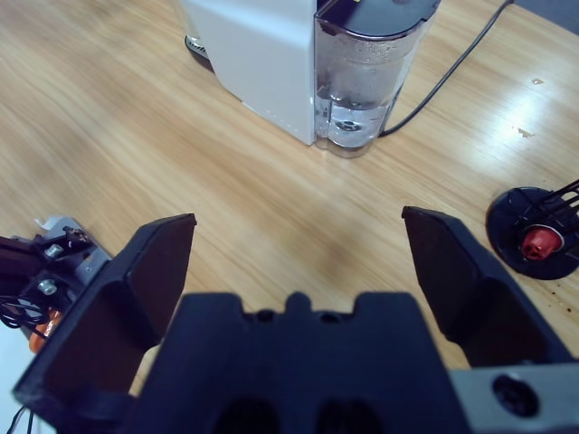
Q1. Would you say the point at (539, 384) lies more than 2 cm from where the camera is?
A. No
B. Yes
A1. B.

